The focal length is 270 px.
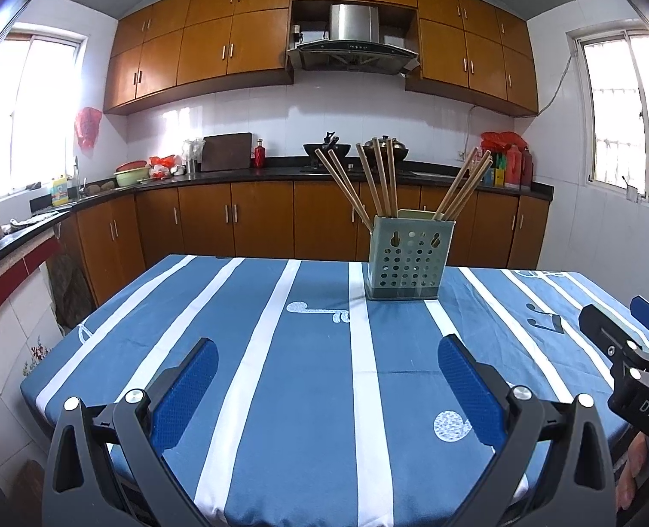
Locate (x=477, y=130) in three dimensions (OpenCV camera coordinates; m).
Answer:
(1.319, -1.151, 1.810)

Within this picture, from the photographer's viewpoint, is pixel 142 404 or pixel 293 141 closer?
pixel 142 404

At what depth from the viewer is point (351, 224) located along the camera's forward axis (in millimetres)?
1565

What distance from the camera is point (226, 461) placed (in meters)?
0.169

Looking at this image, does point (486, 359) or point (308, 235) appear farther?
point (308, 235)

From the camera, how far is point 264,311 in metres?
0.400

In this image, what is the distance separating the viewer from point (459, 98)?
1.649 m

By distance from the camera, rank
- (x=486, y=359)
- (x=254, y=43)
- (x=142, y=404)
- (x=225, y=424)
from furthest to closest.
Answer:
(x=254, y=43) > (x=486, y=359) > (x=225, y=424) > (x=142, y=404)

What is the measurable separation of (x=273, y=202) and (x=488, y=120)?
1976 mm

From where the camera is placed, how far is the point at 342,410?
0.234m

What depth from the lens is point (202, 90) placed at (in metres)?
1.605

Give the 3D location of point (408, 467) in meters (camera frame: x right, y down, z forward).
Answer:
(0.071, 0.174, 0.167)

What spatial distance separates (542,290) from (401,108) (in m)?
1.852

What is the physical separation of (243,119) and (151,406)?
86.54 inches

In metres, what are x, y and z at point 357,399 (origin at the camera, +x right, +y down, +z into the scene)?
(0.034, 0.140, 0.247)

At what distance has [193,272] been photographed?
517 mm

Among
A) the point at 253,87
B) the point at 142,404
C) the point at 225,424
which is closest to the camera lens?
the point at 142,404

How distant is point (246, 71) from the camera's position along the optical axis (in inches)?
53.45

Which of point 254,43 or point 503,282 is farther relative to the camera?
point 254,43

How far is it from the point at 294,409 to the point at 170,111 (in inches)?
97.77

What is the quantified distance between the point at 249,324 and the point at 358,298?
0.611 feet

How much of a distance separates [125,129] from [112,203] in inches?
46.02

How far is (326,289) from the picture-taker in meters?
0.474
